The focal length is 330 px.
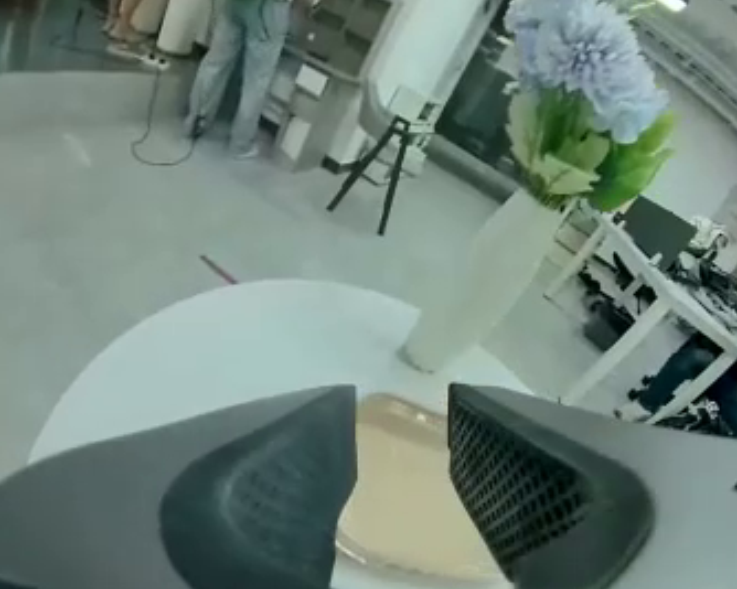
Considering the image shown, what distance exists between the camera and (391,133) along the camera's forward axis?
1691 millimetres

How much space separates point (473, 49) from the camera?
3.84m

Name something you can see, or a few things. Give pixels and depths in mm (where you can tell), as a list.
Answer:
- white vase [475,283]: 296 mm
- table [212,349]: 285 mm
- container [404,499]

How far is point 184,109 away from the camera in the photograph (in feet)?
6.93

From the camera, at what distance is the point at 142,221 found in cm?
134.8

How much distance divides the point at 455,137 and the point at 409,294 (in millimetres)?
3903

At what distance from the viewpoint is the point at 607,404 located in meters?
1.83

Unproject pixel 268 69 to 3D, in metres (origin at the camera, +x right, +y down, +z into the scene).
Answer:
(-0.641, -1.319, 1.699)

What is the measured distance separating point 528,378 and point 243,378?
5.937 ft

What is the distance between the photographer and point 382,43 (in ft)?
6.25

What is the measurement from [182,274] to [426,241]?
1694 millimetres

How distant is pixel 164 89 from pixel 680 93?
5.80 m

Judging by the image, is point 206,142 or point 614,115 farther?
point 206,142

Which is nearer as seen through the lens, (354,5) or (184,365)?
(184,365)

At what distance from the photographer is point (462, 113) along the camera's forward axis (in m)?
4.49

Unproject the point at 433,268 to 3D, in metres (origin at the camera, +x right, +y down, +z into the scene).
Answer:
(0.431, -0.171, 2.199)

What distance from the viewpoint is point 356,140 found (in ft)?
8.21

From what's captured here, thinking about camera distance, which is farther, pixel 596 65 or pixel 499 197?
pixel 499 197
